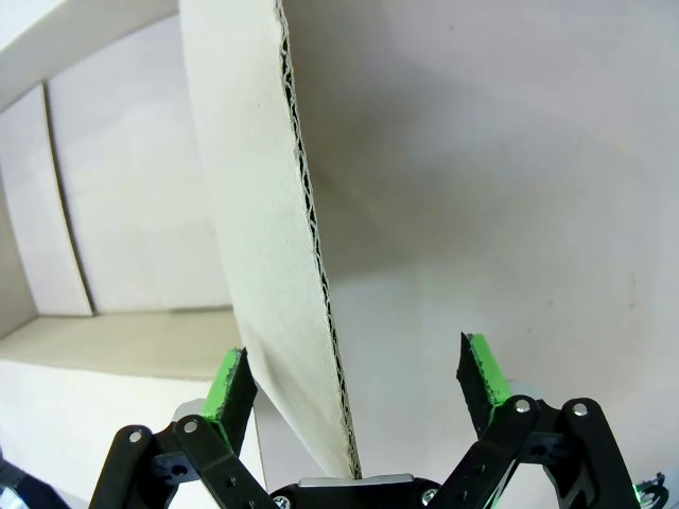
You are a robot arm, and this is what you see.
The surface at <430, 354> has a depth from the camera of 29 cm.
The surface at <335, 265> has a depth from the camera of 28 cm.
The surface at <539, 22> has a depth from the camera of 21 cm.
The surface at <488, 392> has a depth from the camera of 11 cm.
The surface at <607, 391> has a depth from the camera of 27 cm.
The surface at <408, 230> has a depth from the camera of 27 cm.
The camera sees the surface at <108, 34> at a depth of 23 cm.
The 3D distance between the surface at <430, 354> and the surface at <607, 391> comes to 18 cm.
